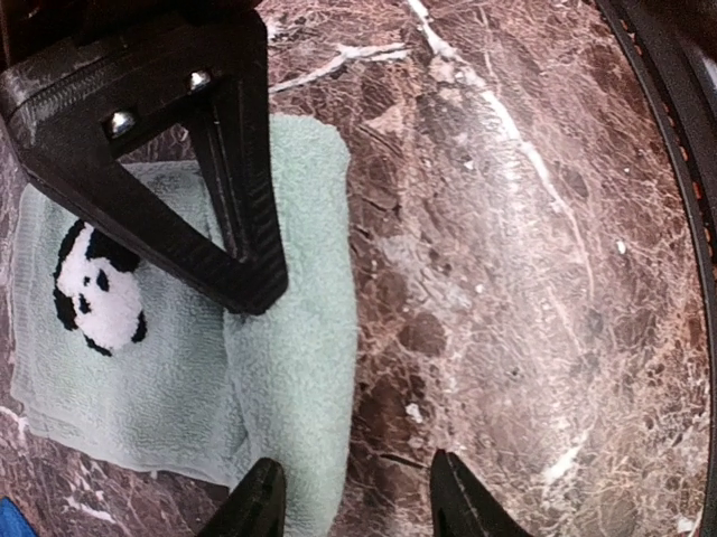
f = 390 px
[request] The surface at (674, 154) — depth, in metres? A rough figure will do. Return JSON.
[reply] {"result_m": 0.13}
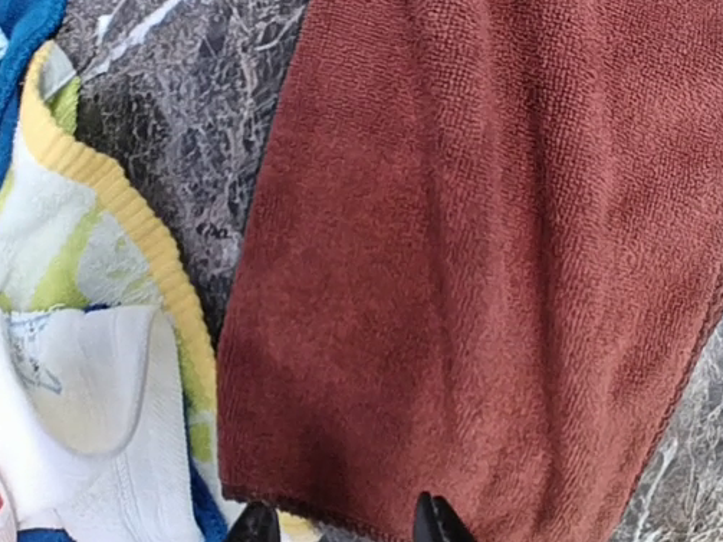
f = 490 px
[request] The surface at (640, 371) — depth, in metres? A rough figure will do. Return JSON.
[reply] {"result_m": 0.12}
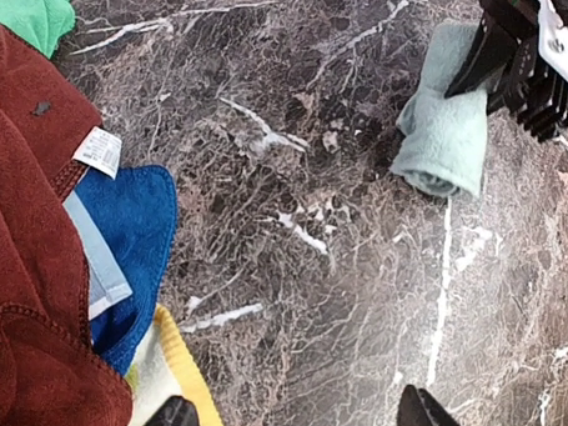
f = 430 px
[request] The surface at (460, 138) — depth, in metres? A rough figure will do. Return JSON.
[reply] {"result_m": 0.27}
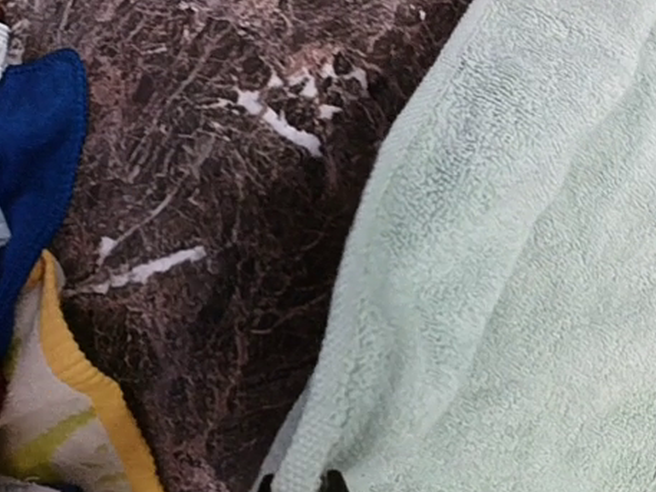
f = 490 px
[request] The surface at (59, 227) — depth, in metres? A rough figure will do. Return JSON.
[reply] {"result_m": 0.18}
